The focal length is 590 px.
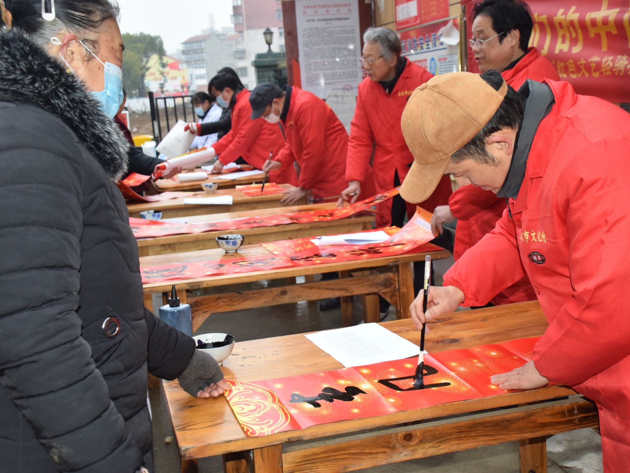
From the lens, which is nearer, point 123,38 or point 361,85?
point 123,38

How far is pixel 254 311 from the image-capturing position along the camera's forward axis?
4156 millimetres

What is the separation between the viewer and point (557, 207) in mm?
1130

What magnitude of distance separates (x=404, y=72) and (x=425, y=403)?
2.74m

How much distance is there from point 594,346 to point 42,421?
92 cm

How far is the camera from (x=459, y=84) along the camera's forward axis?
116 cm

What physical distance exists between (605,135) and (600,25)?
2019 mm

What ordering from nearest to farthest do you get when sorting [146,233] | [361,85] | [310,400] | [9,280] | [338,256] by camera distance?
[9,280] → [310,400] → [338,256] → [146,233] → [361,85]

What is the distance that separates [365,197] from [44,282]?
3426mm

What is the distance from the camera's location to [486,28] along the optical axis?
98.6 inches

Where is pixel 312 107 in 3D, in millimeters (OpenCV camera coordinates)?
(-19, -907, 4153)

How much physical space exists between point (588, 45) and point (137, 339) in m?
2.71

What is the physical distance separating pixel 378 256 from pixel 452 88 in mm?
1382

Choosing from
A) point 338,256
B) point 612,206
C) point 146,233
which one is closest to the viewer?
point 612,206

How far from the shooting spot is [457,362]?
1444 millimetres

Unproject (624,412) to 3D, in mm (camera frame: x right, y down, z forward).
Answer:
(597, 339, 1127)

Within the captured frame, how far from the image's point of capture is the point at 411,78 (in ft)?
11.8

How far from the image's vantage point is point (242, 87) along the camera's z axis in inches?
244

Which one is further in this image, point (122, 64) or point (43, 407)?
point (122, 64)

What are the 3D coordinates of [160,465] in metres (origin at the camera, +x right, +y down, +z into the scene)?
(-0.60, 0.89, 2.30)

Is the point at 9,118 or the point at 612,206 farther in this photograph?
the point at 612,206

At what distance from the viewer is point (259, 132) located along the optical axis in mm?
5619

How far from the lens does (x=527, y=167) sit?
118 cm
